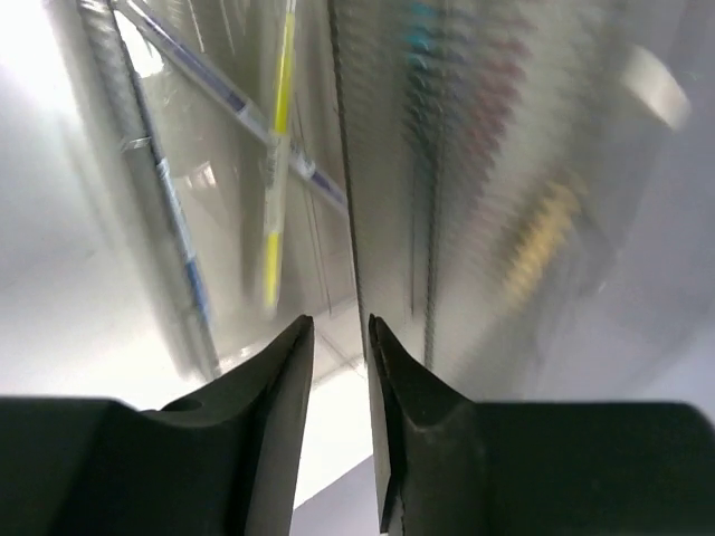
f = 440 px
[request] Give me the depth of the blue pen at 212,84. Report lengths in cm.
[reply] 19 centimetres.
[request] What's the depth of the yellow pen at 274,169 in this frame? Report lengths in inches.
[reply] Roughly 9 inches from the viewpoint.
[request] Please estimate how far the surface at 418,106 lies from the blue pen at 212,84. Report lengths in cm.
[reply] roughly 10 centimetres
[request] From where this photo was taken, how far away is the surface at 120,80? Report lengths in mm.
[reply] It's 167 millimetres away.
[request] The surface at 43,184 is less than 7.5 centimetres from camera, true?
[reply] no
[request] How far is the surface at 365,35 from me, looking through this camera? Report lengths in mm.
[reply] Looks like 135 millimetres.
